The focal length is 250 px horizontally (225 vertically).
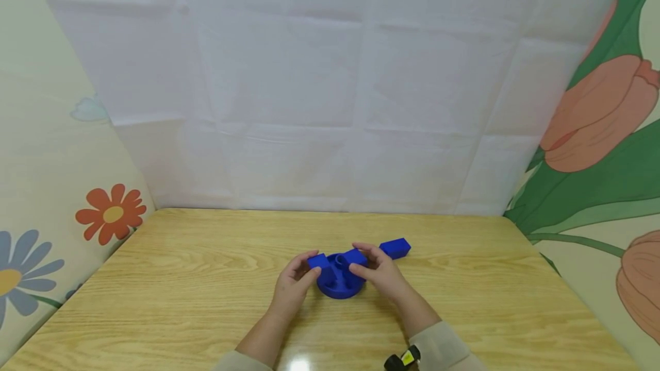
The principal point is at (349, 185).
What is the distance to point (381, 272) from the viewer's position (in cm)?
44.9

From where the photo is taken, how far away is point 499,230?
694mm

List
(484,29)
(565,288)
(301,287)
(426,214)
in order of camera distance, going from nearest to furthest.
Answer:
(301,287) < (484,29) < (565,288) < (426,214)

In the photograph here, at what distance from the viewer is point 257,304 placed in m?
0.470

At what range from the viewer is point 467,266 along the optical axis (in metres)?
0.592

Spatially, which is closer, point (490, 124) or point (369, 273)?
point (369, 273)

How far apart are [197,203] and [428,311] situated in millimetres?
630

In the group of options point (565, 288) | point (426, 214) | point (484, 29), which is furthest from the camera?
point (426, 214)

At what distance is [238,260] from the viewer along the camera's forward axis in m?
0.554

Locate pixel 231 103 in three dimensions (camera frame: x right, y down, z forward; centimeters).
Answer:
(-25.3, -19.4, 53.7)

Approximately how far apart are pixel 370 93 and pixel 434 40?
16.1cm

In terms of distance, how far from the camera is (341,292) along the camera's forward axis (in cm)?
49.5

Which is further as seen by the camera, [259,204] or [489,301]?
[259,204]

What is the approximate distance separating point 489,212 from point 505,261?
0.625 ft

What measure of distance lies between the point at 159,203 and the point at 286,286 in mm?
494

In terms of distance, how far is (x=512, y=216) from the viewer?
2.411 ft

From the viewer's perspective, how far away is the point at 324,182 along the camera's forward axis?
661 mm

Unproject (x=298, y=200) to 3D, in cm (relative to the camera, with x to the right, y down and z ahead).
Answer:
(-13.8, 4.4, 68.6)

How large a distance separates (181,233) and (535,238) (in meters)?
0.892

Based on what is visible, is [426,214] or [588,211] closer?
[588,211]

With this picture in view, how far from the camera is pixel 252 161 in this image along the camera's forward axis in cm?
61.1

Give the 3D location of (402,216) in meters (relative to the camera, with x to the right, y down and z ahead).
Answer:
(0.154, 0.097, 0.729)

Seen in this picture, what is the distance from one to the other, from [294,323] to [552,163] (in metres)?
0.702
